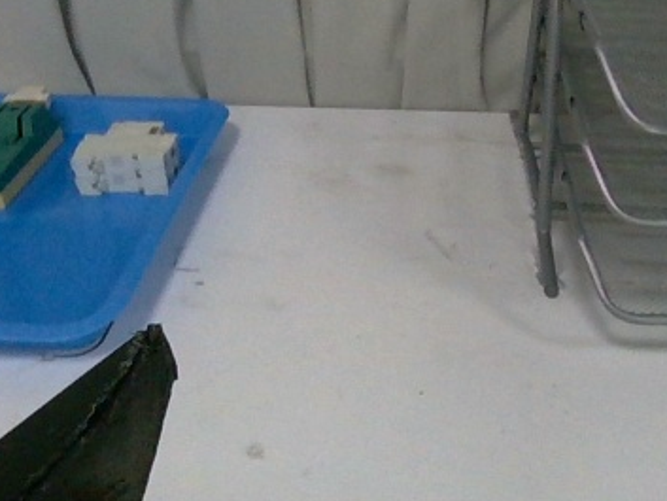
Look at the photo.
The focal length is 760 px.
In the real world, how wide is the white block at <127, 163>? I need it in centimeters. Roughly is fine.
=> 8 centimeters
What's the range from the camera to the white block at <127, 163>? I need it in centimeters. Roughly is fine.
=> 61 centimeters
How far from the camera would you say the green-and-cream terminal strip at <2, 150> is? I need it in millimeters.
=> 626 millimeters
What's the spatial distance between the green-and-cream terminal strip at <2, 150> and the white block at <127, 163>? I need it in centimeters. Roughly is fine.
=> 12 centimeters
